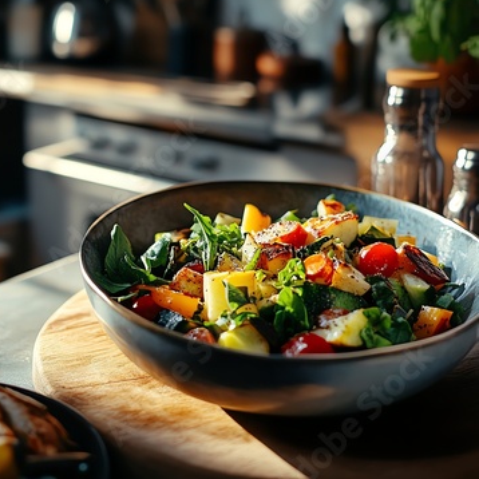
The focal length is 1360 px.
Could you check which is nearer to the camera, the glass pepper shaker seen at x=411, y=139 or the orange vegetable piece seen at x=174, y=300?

orange vegetable piece

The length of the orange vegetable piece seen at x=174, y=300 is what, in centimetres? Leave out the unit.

4.7

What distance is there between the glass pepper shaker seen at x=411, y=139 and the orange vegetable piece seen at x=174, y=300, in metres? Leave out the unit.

0.314

